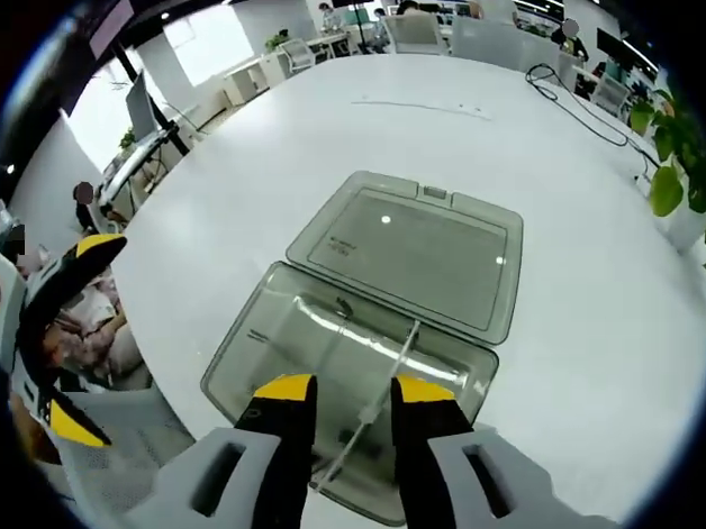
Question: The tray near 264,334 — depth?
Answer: about 17.5cm

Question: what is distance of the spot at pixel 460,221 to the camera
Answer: about 17.5cm

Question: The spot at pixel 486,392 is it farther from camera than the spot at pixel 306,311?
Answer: no

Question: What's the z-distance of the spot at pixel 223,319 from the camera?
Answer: about 20.7cm

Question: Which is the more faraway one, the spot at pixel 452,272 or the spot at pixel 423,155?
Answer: the spot at pixel 423,155

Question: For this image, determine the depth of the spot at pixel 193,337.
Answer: about 20.4cm

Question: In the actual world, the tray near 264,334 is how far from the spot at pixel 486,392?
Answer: about 16.1cm

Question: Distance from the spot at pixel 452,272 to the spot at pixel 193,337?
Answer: about 25.4cm

